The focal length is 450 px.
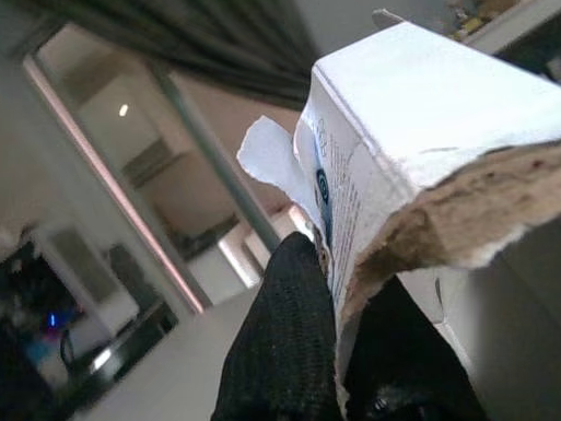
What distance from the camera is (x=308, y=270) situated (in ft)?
0.235

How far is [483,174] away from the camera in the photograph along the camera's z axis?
0.196ft

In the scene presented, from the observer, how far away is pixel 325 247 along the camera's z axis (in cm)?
7.9

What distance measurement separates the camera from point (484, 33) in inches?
44.30

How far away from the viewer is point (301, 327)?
2.45 inches

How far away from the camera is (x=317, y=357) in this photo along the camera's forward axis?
5.9 centimetres

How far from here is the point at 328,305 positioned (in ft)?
0.213

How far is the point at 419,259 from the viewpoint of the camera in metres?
0.062

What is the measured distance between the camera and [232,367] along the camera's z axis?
0.061 m
